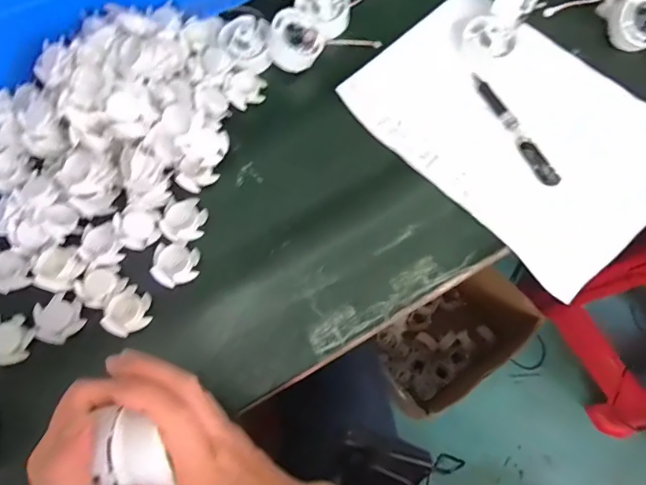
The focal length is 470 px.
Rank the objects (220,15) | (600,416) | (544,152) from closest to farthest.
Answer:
(544,152)
(220,15)
(600,416)

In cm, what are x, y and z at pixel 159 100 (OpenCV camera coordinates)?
(-14.5, -12.5, 41.9)

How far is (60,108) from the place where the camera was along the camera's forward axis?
0.397 m

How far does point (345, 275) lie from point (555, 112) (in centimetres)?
26.4

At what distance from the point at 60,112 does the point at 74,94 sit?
0.062 feet

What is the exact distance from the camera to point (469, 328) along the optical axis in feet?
3.522

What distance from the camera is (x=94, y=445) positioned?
24.8 centimetres

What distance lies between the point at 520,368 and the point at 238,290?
34.14 inches

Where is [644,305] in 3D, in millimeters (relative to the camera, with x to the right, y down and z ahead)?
(748, 148, 1111)

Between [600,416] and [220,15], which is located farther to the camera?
[600,416]

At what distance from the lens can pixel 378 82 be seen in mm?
478

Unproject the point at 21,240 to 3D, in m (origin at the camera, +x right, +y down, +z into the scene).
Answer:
(-0.268, -0.002, 0.417)

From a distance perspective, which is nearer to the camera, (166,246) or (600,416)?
(166,246)

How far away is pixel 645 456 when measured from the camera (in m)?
1.006

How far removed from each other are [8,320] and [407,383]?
32.49 inches

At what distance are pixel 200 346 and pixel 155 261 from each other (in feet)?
0.278

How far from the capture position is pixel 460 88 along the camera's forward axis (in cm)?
48.0

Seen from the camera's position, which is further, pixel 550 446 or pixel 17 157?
pixel 550 446

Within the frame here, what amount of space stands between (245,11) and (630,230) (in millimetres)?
442

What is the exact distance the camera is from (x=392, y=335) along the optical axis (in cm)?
106.7

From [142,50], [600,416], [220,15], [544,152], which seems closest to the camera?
[142,50]

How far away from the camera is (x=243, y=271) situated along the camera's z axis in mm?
423

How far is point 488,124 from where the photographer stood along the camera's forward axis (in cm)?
46.8
